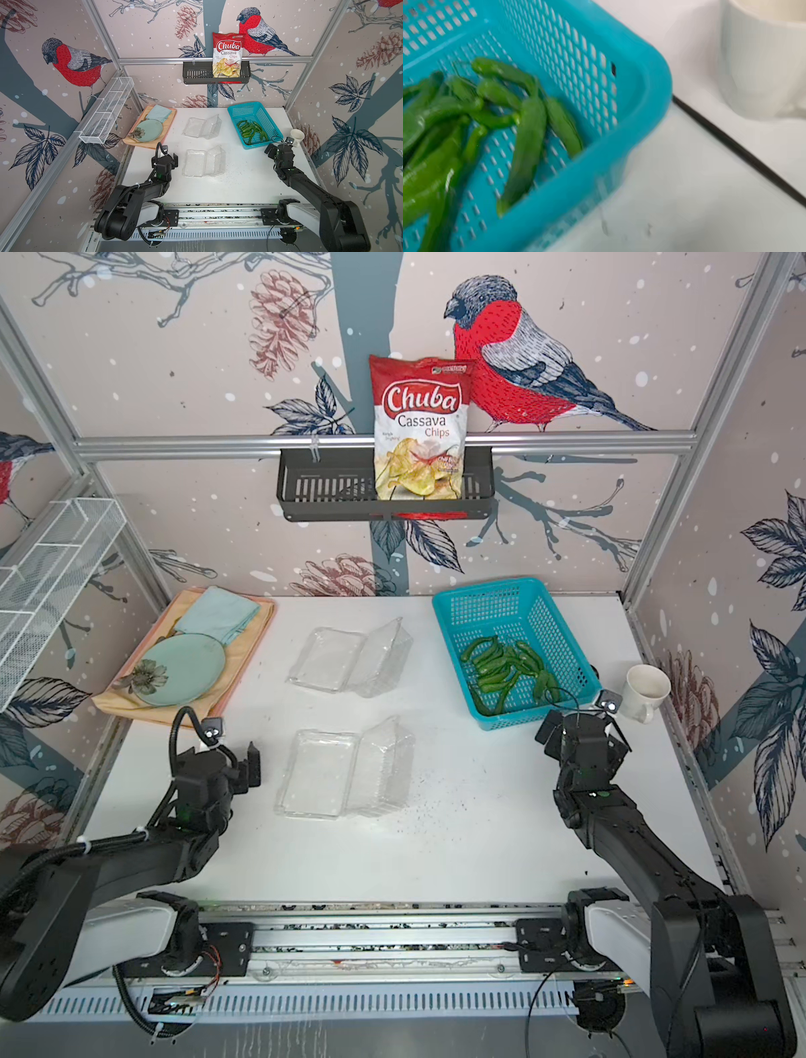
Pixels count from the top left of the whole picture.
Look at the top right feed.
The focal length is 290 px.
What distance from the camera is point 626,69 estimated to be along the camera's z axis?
0.155 metres

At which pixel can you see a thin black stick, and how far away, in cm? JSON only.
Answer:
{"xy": [745, 157], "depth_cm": 21.1}

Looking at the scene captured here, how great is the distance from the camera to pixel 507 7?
1.013ft

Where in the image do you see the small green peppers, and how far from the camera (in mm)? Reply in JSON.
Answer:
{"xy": [436, 145], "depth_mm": 259}

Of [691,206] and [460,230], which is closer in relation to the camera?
[691,206]

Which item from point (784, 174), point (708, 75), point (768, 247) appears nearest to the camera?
point (768, 247)

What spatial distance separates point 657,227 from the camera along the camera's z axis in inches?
7.92

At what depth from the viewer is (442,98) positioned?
27.8cm

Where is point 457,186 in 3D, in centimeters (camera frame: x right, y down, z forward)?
(-11.5, 4.5, 24.3)

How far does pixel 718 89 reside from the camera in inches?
9.86

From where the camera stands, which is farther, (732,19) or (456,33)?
(456,33)

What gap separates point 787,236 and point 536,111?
0.202m

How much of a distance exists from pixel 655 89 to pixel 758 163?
0.124m

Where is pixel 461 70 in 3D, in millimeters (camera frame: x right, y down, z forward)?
(-158, -57, 341)

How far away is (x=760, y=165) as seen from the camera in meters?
0.204

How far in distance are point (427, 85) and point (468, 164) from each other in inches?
4.39

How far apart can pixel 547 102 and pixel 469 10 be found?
190mm

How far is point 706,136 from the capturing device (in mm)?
229

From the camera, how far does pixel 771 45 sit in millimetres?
152

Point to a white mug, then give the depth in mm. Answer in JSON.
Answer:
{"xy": [790, 33], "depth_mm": 141}
